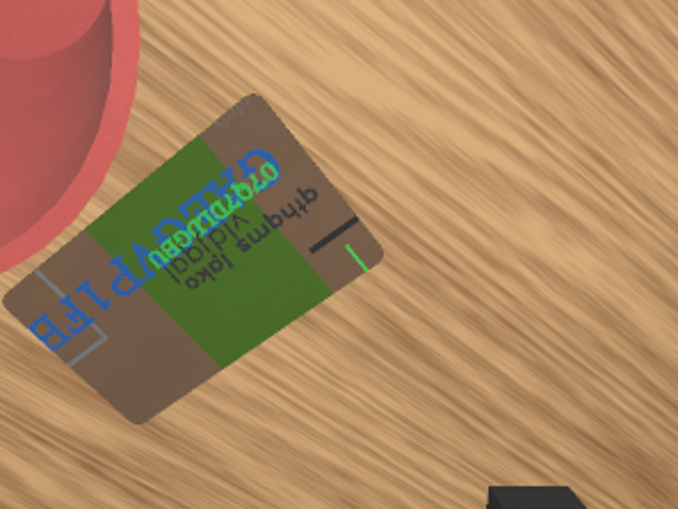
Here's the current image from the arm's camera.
The spot at (275,128) is at a depth of 18 centimetres.
The direct distance between the spot at (275,128) and the card seen at (197,265) works out to 4 centimetres.
The real-world distance between the spot at (44,448) and the spot at (176,243) is approximately 8 centimetres.
Along the camera's viewing axis, the card seen at (197,265) is 19 centimetres out.
The camera's distance to the spot at (578,291) comes out to 21 centimetres.
The spot at (44,448) is at a depth of 21 centimetres.
The spot at (176,243) lies at roughly 19 centimetres from the camera.
